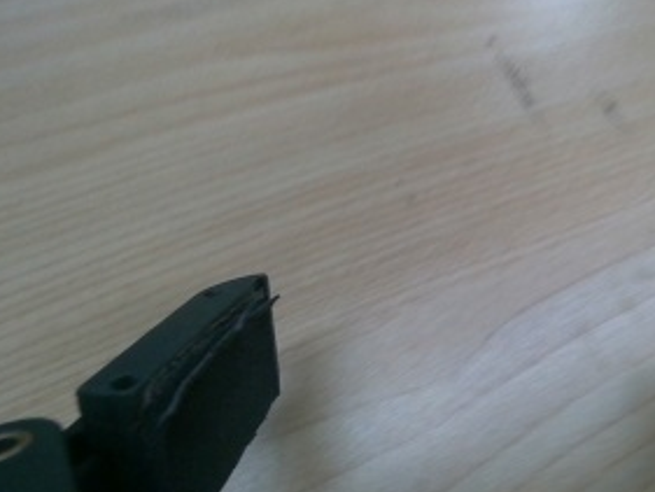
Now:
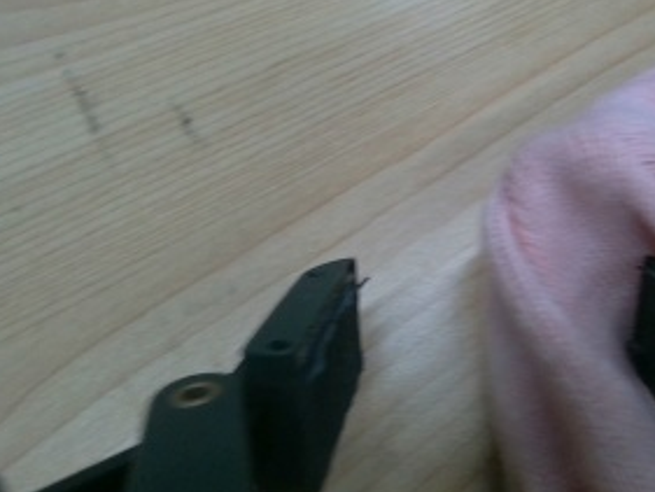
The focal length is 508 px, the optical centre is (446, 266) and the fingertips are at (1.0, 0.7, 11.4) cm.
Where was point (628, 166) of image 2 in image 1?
out of view
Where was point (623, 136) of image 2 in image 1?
out of view
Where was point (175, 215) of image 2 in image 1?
[611, 188]
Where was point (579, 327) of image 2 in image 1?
out of view
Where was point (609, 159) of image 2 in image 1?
out of view
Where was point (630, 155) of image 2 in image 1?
out of view
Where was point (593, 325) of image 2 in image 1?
out of view
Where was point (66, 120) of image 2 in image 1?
[502, 94]
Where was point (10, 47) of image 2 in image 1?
[452, 30]
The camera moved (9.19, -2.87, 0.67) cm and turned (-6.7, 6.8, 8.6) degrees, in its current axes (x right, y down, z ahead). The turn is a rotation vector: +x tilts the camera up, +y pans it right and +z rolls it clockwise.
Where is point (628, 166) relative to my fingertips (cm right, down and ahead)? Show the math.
Same point in image 1: out of view, so can't triangulate
Depth by eye ~ 10.5 cm
Right of the camera = (x - centre x) * depth / focal length = (628 - 446) * 10.5 / 508 = 3.8 cm
Down from the camera = (y - centre y) * depth / focal length = (166 - 266) * 10.5 / 508 = -2.1 cm
Offset = (right, down, depth) - fingertips = (3.8, -2.1, 10.5) - (1.0, 0.7, 11.4) = (2.8, -2.8, -0.9) cm
Is that point where the fingertips would close? no
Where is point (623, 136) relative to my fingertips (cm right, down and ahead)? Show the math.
Same point in image 1: out of view, so can't triangulate
Depth by eye ~ 11.1 cm
Right of the camera = (x - centre x) * depth / focal length = (623 - 446) * 11.1 / 508 = 3.9 cm
Down from the camera = (y - centre y) * depth / focal length = (136 - 266) * 11.1 / 508 = -2.8 cm
Offset = (right, down, depth) - fingertips = (3.9, -2.8, 11.1) - (1.0, 0.7, 11.4) = (2.9, -3.5, -0.3) cm
Is that point where the fingertips would close? no
